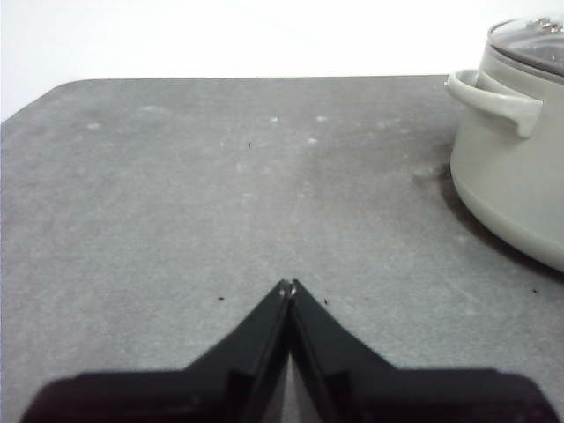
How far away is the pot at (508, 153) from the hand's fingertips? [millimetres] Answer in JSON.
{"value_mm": 217}
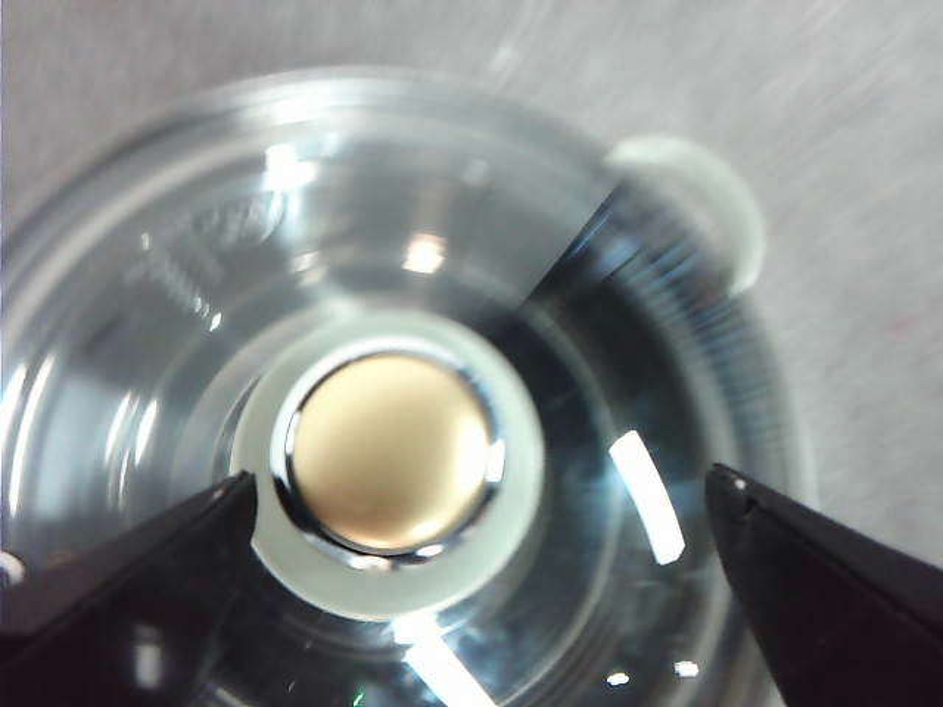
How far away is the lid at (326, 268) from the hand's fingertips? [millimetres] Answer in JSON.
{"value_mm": 145}
